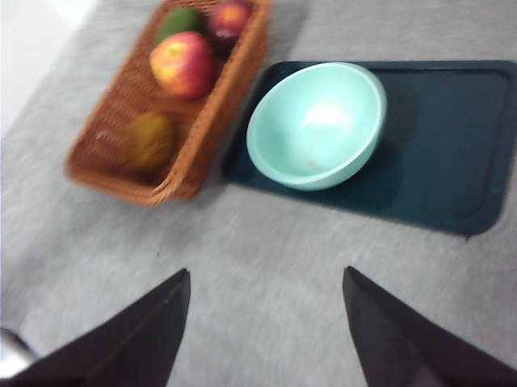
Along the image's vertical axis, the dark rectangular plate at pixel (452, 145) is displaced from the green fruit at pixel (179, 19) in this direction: down.
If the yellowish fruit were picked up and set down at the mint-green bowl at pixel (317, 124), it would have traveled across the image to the right.
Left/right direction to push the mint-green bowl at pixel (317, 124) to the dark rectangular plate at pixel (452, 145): right.
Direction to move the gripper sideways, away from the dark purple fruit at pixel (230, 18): right.
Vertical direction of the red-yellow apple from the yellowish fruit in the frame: up
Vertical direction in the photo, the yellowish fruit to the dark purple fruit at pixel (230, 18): up.
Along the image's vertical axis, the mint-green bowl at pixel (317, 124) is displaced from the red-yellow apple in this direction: down.
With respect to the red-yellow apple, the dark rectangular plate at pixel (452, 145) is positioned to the right in the frame.
